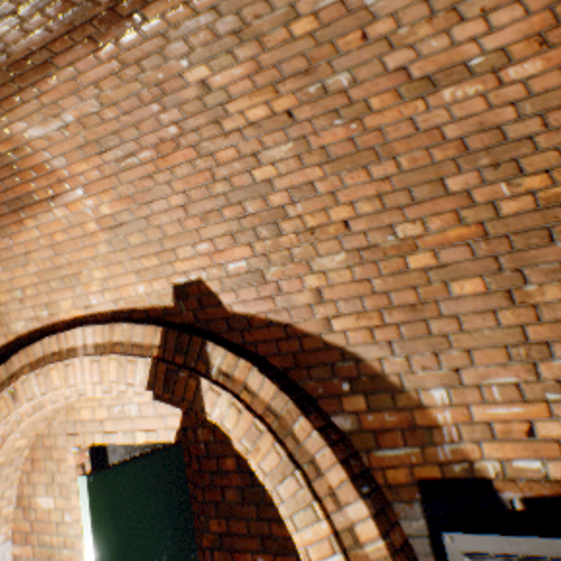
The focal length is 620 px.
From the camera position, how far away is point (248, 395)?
13.2 feet

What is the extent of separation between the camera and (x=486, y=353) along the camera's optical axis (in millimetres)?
3639

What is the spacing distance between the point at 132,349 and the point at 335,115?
2.23 meters

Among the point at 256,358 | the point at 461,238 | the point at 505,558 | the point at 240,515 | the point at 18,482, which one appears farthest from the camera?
the point at 18,482

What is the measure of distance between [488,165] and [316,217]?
940 mm

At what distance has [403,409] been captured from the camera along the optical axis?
388cm

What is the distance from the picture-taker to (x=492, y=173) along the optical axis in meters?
3.27

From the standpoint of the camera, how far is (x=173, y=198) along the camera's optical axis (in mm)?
3865

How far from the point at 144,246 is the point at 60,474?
7.80 ft

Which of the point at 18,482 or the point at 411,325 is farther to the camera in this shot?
the point at 18,482

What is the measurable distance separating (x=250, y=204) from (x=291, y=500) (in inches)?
66.4

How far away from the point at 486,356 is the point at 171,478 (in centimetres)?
228

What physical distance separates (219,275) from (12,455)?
2691 millimetres

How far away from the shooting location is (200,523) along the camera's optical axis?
471 centimetres

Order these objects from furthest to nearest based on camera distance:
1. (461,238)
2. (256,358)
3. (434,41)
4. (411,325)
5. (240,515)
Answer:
(240,515) > (256,358) > (411,325) > (461,238) > (434,41)

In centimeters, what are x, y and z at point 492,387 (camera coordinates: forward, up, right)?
(366, -51, 104)

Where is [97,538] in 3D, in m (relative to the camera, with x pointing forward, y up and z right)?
(3.87, -1.51, -1.12)

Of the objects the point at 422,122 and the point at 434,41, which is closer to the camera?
the point at 434,41

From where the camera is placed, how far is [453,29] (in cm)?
281

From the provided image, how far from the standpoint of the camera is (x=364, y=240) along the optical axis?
3686mm

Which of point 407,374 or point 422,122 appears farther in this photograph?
point 407,374

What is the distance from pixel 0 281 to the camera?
4.83 meters

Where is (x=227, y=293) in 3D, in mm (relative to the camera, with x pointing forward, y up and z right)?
(4157, -63, -374)
